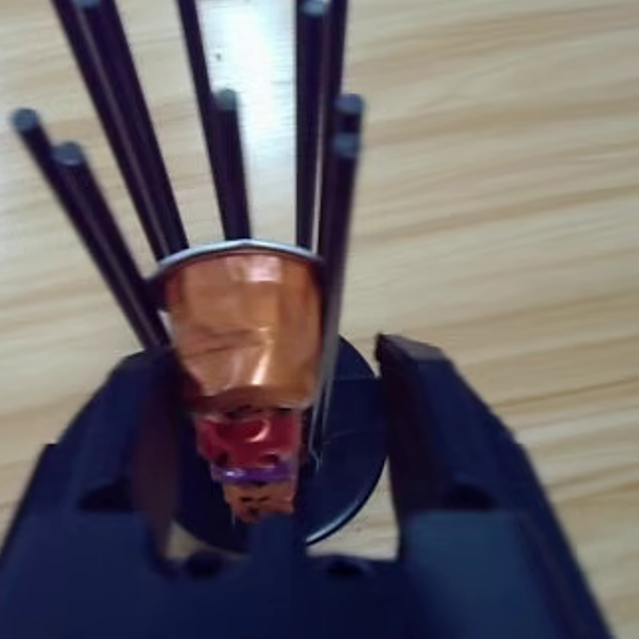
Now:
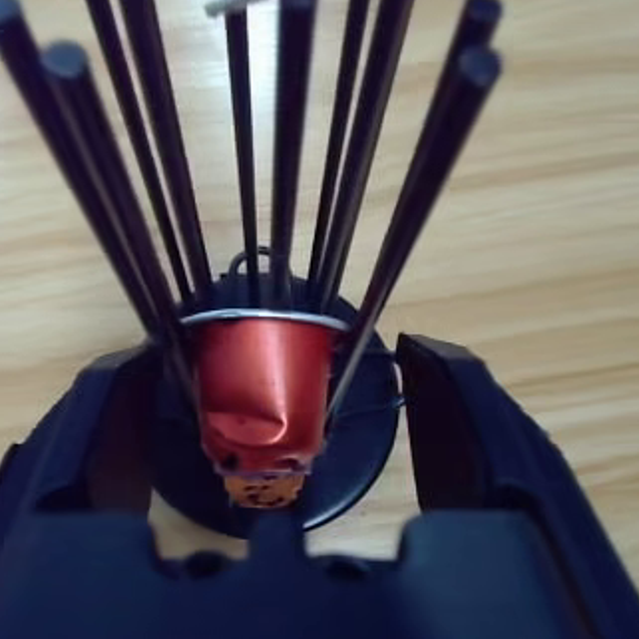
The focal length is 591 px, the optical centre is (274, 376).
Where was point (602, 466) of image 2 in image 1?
[584, 479]
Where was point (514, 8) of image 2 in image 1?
[484, 65]
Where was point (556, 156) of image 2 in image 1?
[527, 195]
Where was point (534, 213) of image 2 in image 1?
[509, 248]
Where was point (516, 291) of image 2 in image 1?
[494, 320]
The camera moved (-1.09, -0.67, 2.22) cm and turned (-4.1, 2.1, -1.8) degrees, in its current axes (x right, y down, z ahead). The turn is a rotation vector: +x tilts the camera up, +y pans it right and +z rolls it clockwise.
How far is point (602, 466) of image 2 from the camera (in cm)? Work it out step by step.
Match in image 1: (584, 479)
Lens distortion: small
Without the rotation = (584, 479) rotated by (4.1, -2.1, 1.8) degrees = (551, 443)
Parallax in x = 551 - 602 = -51 px
Pixels from centre = 551 - 274 = 277 px
Depth = (focal length * move right - pixels from centre * move ahead) / parallax = (591 * (-1.09) - 277 * 2.22) / (-51) = (-644.19 - 614.94) / (-51) = -1259.13 / (-51) = 24.7 cm
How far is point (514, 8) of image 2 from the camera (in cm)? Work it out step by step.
Match in image 1: (484, 65)
Lens distortion: small
Without the rotation = (484, 65) rotated by (4.1, -2.1, 1.8) degrees = (478, 20)
Parallax in x = 478 - 514 = -36 px
Pixels from centre = 478 - 274 = 204 px
Depth = (focal length * move right - pixels from centre * move ahead) / parallax = (591 * (-1.09) - 204 * 2.22) / (-36) = (-644.19 - 452.88) / (-36) = -1097.07 / (-36) = 30.5 cm
